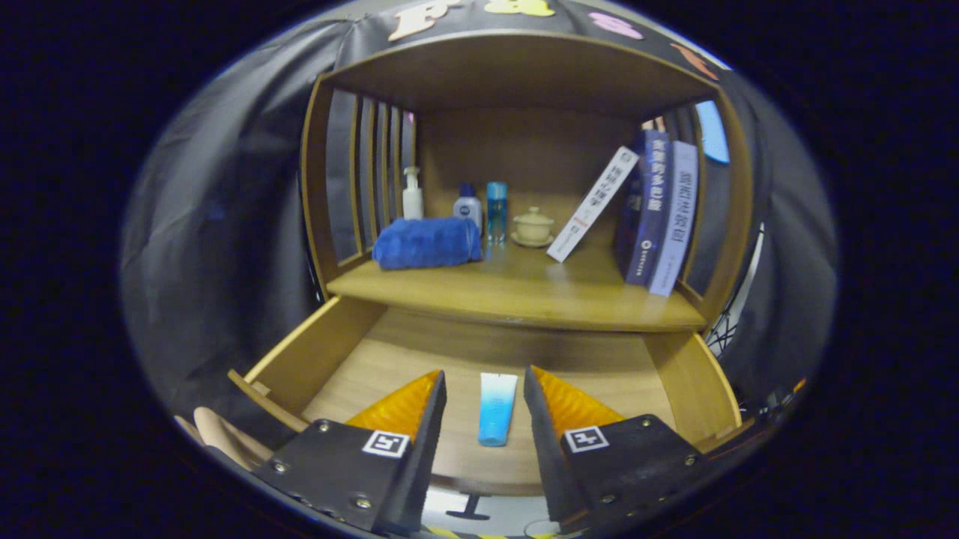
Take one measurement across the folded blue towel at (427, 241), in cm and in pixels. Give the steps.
True size ≈ 16.0 cm
Edge pixels: (374, 245), (479, 238)
Apparent size = √((479 − 374)² + (245 − 238)²) = 105 px
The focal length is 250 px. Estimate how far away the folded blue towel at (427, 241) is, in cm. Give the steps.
Depth = focal length × true size / apparent size = 250 × 16.0 / 105 = 38.1 cm
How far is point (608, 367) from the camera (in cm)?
30.4
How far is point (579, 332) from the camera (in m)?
0.381
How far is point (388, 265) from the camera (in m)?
0.349
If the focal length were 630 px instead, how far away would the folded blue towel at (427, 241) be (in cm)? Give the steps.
Depth = focal length × true size / apparent size = 630 × 16.0 / 105 = 96.0 cm
